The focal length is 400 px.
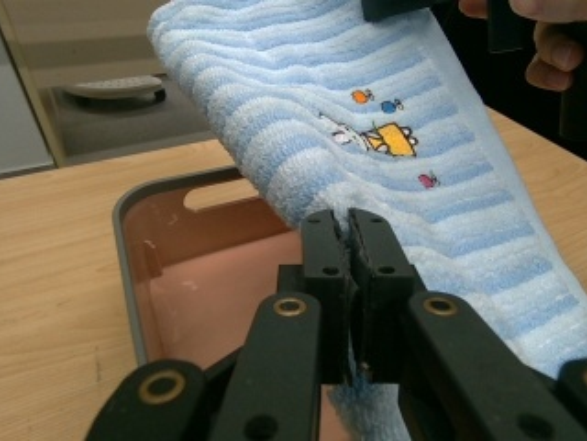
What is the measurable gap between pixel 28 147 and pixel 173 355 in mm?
1302

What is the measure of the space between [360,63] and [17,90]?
4.349ft

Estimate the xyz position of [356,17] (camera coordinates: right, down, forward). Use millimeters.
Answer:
(35, -111, 216)

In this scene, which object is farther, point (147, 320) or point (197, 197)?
point (197, 197)

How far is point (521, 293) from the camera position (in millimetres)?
166

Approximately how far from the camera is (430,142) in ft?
0.619

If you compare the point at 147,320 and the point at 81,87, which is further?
the point at 81,87

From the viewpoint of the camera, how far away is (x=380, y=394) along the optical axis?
93 millimetres

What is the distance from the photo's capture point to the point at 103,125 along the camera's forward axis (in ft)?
5.490

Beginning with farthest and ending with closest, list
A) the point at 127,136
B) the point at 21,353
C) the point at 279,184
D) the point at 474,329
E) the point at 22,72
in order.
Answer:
the point at 127,136, the point at 22,72, the point at 21,353, the point at 279,184, the point at 474,329

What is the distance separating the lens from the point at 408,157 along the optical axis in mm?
184

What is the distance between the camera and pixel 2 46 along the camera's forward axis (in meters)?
1.098

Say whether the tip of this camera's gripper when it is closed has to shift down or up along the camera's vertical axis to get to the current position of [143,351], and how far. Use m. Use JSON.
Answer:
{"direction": "down", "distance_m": 0.062}

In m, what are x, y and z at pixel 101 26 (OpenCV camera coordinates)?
(-0.581, -0.588, 1.203)

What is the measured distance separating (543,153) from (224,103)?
56.7 cm

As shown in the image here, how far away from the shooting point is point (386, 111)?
194mm

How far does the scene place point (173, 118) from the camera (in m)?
1.757

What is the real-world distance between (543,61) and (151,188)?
0.272m

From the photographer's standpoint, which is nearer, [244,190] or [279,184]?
[279,184]

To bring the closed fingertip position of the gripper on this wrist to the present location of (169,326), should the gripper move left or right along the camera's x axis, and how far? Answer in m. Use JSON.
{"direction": "left", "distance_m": 0.110}

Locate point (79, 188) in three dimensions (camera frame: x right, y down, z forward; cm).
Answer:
(-23.7, -3.6, 44.3)

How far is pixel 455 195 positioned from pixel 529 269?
1.75 inches

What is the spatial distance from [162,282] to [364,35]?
25.4 centimetres

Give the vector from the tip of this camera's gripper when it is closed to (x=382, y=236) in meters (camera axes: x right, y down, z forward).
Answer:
(0.009, -0.003, -0.018)

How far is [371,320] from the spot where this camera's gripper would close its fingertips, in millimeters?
35

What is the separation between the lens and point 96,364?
290mm

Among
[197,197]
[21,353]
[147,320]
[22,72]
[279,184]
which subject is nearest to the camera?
[279,184]
